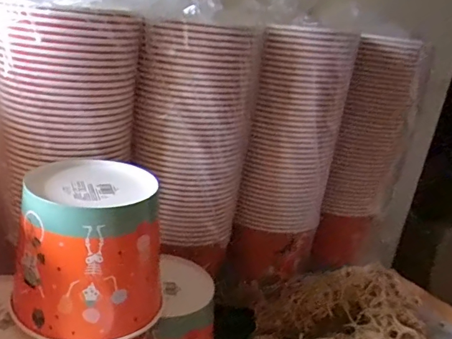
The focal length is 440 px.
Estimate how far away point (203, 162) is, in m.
0.536
